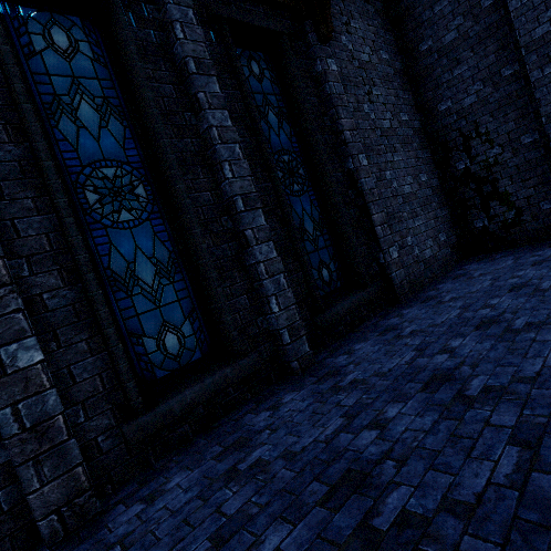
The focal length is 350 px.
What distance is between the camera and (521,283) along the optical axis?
213 inches

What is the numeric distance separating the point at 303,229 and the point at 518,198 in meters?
5.58

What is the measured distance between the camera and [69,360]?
11.9 feet

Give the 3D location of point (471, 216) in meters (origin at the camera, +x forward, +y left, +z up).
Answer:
(8.82, -5.11, 1.54)

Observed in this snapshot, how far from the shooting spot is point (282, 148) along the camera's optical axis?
6.29 meters

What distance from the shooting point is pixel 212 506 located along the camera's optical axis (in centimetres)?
283

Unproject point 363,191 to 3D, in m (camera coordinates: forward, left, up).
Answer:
(6.76, -1.73, 1.63)

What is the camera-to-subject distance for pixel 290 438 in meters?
3.39

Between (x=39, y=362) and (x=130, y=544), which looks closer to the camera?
(x=130, y=544)

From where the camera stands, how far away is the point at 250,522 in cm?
249

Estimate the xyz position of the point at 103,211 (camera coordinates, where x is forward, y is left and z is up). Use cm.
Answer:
(429, 200, 75)

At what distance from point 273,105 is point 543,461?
621cm

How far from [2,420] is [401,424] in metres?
3.27

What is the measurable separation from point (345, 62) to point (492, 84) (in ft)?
11.6

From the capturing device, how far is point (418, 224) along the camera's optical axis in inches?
313

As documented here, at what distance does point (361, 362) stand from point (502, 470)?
2.56 metres

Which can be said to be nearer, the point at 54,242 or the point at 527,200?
the point at 54,242

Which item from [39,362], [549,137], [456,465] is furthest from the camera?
[549,137]

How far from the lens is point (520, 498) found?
1.86 m

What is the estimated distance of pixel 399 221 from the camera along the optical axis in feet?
24.4

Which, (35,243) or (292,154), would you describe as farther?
(292,154)

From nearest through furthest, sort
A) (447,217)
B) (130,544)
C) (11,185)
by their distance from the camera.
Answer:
(130,544), (11,185), (447,217)

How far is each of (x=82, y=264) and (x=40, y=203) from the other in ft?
2.43
